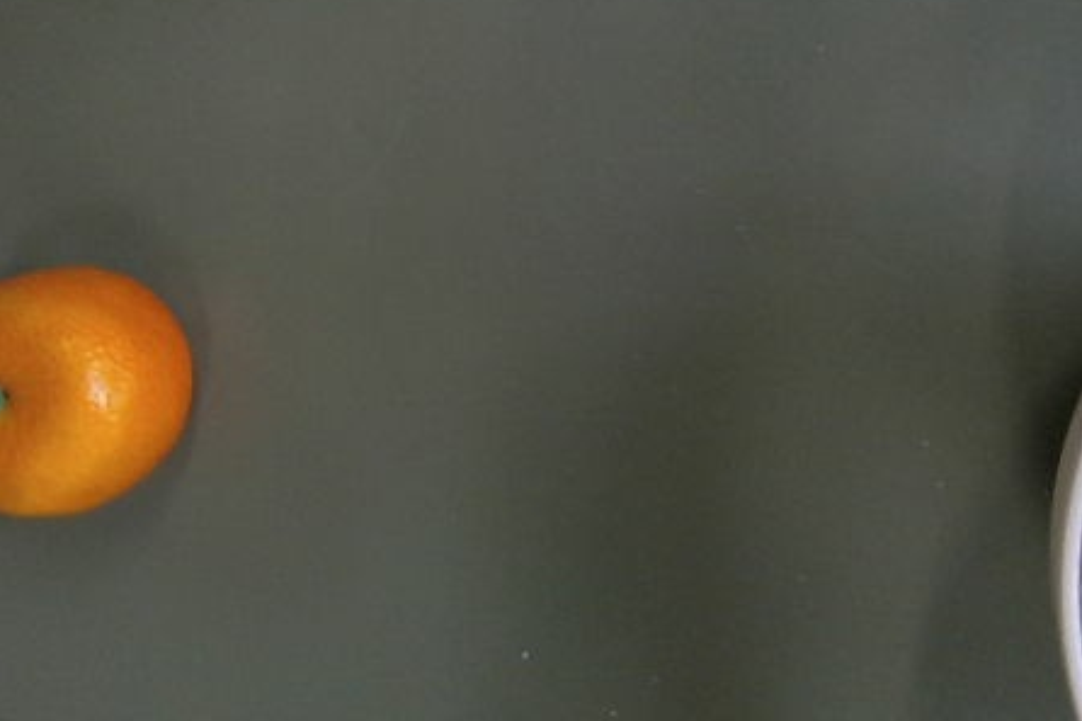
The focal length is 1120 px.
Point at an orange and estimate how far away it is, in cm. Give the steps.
Position in the image: (54, 375)
Opposite edges: (50, 268), (50, 513)
Span in the image = 513 − 268 = 245 px
Real span ≈ 7.2 cm
Distance from the camera = focal length × real span ÷ span in the image = 1120 × 7.2 ÷ 245 = 32.9 cm
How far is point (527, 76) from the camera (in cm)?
34.8
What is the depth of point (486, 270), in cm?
35.0
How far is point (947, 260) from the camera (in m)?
0.332
